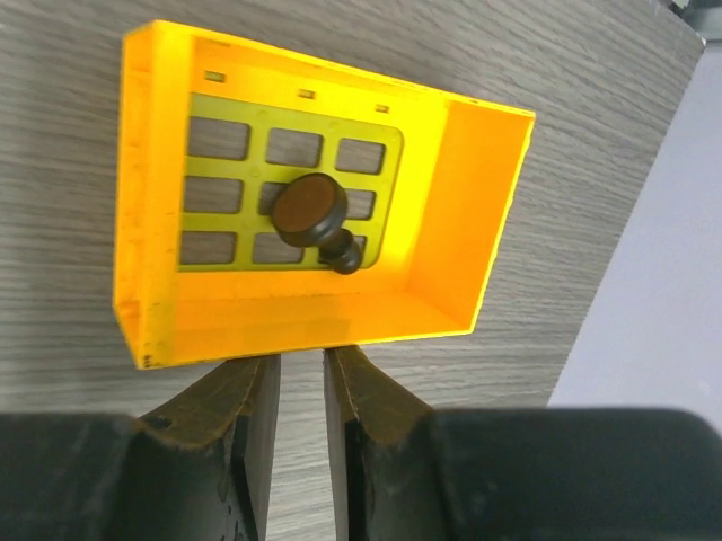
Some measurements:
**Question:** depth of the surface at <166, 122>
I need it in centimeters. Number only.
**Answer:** 8.4

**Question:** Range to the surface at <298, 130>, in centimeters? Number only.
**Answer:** 12.9

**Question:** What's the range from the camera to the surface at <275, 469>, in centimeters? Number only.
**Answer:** 17.2

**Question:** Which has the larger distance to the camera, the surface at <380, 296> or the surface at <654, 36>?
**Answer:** surface at <654, 36>

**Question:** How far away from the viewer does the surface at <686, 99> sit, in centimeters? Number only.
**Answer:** 25.5

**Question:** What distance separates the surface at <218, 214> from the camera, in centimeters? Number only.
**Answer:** 12.6

